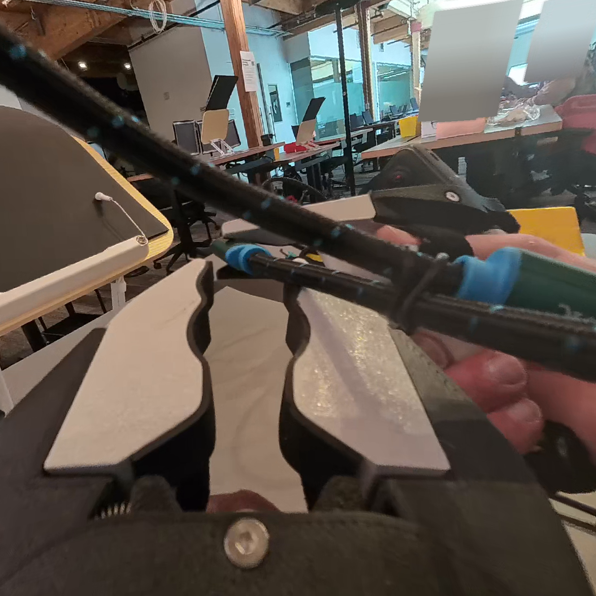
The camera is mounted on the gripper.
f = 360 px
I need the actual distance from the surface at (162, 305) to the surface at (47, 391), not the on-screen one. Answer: 35 millimetres
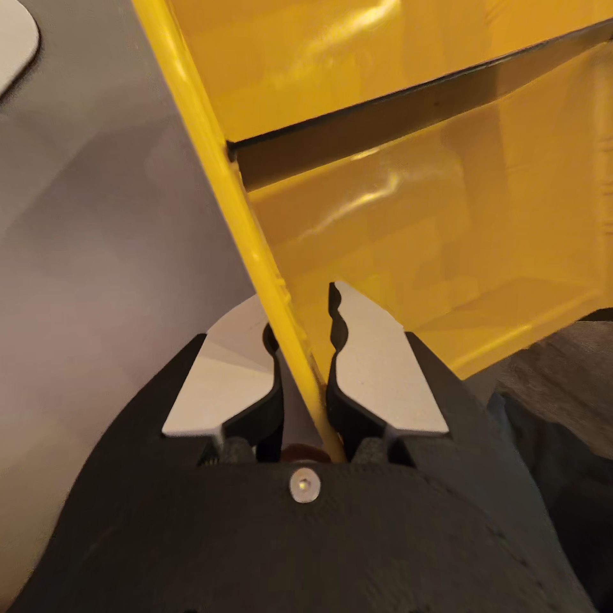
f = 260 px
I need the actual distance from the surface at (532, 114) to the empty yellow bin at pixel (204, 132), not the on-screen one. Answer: 205 millimetres
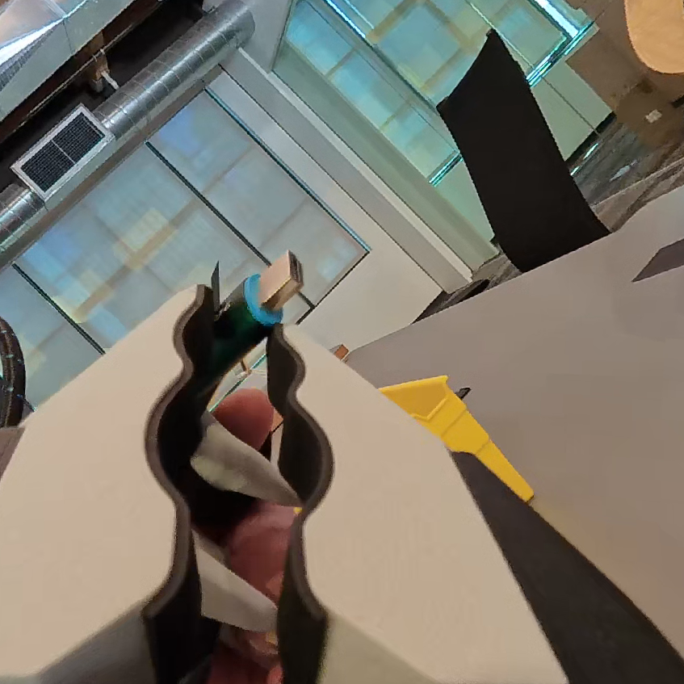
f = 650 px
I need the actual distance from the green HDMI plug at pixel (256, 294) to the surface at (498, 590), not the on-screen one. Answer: 77 millimetres
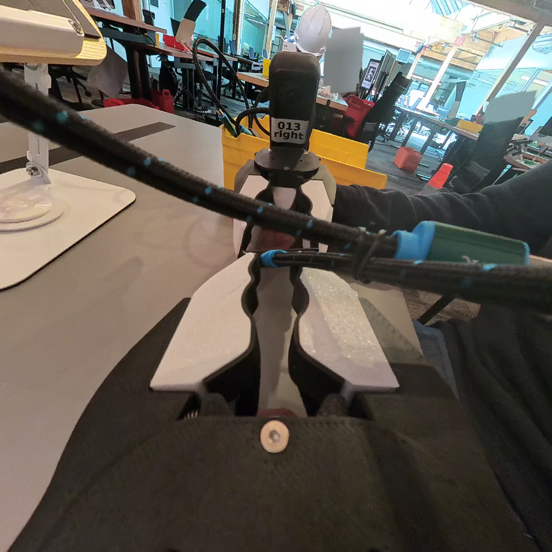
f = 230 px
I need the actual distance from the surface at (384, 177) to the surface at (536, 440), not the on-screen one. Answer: 354 millimetres
